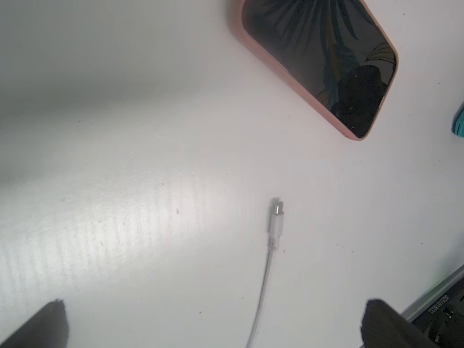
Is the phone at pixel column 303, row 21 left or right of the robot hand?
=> right
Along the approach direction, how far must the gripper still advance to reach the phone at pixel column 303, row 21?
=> 13.3 centimetres
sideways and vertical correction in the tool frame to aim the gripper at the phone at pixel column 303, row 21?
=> right by 5.5 centimetres; up by 6.3 centimetres
